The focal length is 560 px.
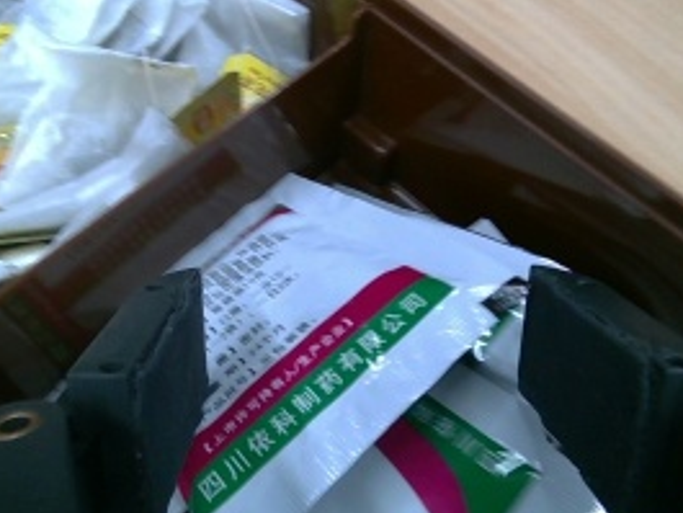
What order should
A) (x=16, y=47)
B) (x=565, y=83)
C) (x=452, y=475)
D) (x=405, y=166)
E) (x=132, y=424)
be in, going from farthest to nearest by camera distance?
(x=565, y=83), (x=405, y=166), (x=16, y=47), (x=452, y=475), (x=132, y=424)

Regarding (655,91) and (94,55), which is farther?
(655,91)

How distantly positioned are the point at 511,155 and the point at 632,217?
2.9 centimetres

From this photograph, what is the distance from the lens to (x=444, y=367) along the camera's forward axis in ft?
0.34

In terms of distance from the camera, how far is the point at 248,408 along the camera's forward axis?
9.2 cm

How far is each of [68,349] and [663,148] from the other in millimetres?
195

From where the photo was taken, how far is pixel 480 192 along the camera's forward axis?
14.8cm

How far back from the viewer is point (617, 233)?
12.3 cm

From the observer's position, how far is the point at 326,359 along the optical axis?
0.11m

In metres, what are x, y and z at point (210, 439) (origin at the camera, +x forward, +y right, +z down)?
(0.090, -0.021, 0.030)

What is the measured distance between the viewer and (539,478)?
9.6cm

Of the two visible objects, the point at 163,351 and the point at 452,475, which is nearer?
the point at 163,351

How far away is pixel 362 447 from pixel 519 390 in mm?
33

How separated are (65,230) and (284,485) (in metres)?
0.07

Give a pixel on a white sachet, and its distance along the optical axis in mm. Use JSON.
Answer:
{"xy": [338, 382], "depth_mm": 103}

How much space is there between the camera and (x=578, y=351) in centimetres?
7.8

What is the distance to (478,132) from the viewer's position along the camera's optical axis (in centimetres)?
13.5

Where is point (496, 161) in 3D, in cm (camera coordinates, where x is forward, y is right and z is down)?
(13.7, 3.7, -2.3)
